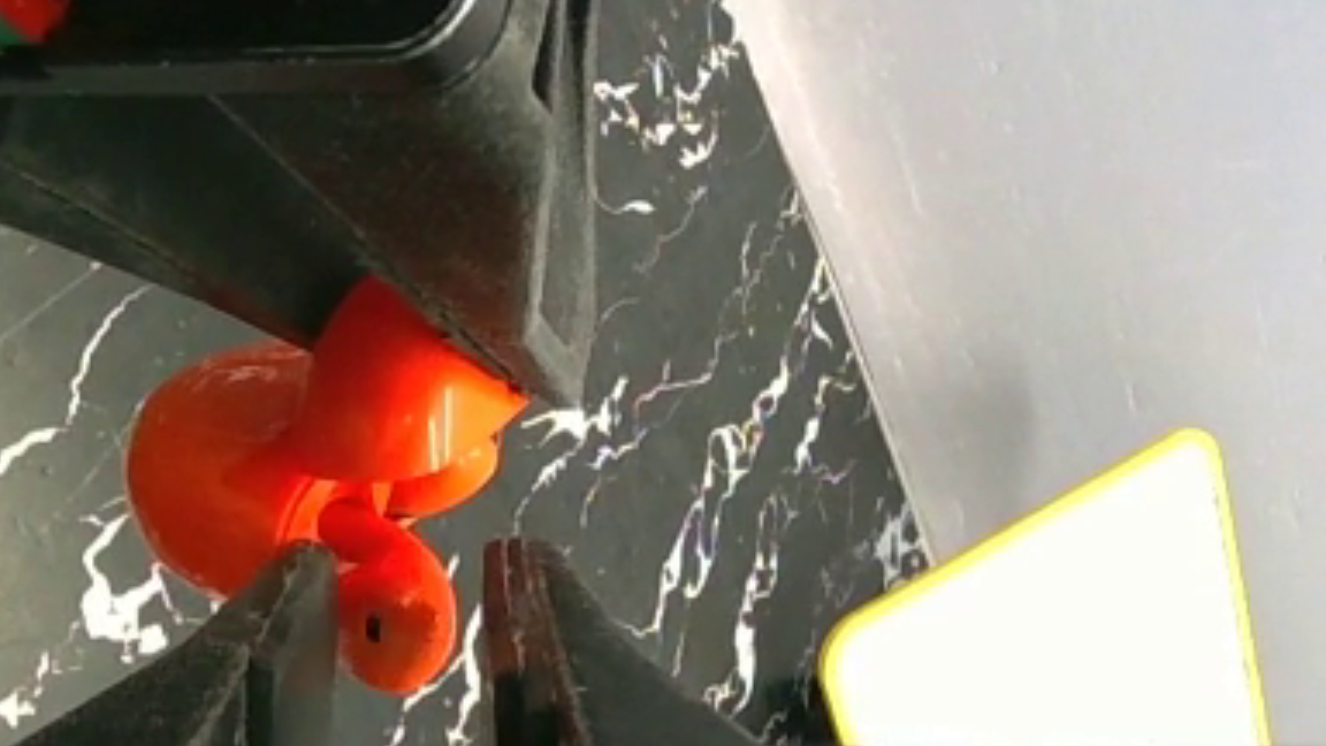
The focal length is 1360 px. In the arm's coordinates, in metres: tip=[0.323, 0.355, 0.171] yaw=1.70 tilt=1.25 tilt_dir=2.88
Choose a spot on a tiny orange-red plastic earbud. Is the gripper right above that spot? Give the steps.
Tiny orange-red plastic earbud: at (274, 447)
Where the gripper would land: (405, 559)
Offset right in the picture ≈ -0.009 m
Offset up in the picture ≈ 0.012 m
Picture right, in the arm's axes = (cos(yaw), sin(yaw)) = (cos(1.70), sin(1.70)) = (-0.129, 0.992)
Picture up, in the arm's axes = (-sin(yaw), cos(yaw)) = (-0.992, -0.129)
Move = offset right × picture right + offset up × picture up = -0.009 × (-0.129, 0.992) + 0.012 × (-0.992, -0.129) = (-0.011, -0.010) m
New position = tip + move = (0.323, 0.355) + (-0.011, -0.010) = (0.312, 0.345) m
Length of the move = √((-0.011)² + (-0.010)²) = 0.015 m
Lined up (within 0.02 m)? 0.015 < 0.02, so yes
